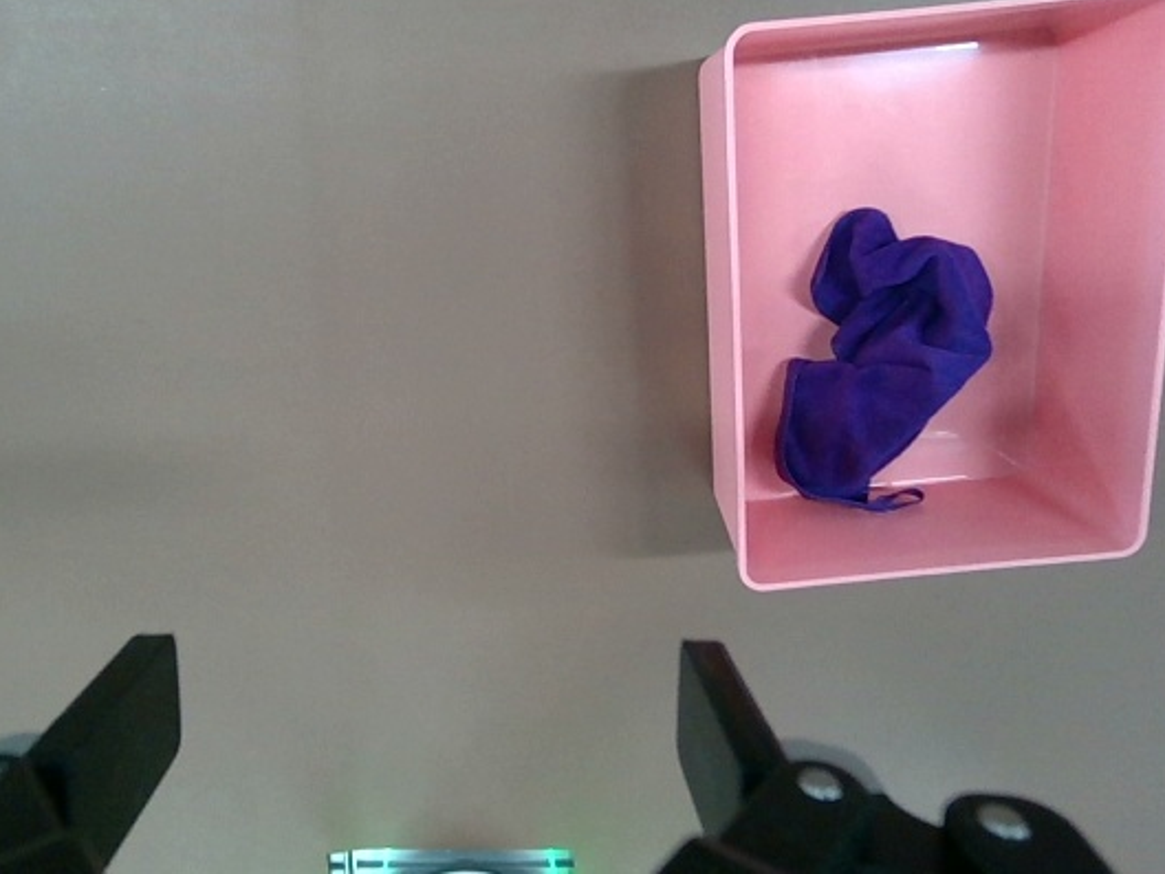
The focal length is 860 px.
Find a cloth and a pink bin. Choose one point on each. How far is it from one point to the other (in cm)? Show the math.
Cloth: at (908, 302), depth ≈ 52.8 cm
Pink bin: at (1014, 130), depth ≈ 53.7 cm
Gap across the image ≈ 13.2 cm
Depth gap = 53.7 - 52.8 = 0.9 cm
Straight-line distance = √(gap across the image² + depth gap²) = √(13.2² + 0.9²) = 13.2 cm
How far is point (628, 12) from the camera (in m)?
0.520
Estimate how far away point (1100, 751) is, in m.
0.659
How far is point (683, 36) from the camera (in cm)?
52.4
